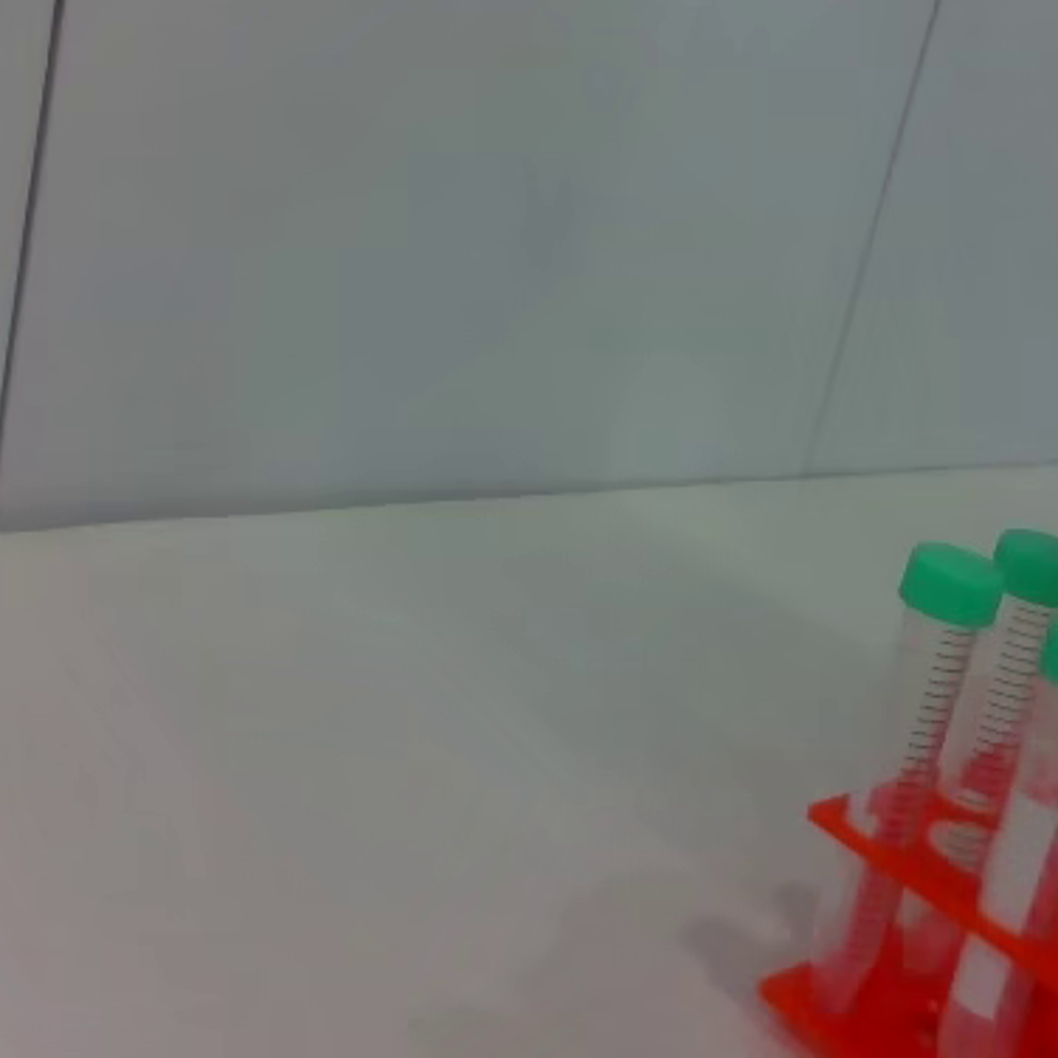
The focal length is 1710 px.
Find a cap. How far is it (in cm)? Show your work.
Position in the image: (946, 581)
Opposite edges: (908, 570), (996, 599)
Size in pixels = sqrt((996 - 908)^2 + (599 - 570)^2) = 93 px
Real size ≈ 1.9 cm
Depth = focal length * real size / size in pixels = 1710 * 1.9 / 93 = 34.9 cm
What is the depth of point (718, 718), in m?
0.544
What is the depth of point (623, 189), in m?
0.673
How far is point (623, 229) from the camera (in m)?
0.681
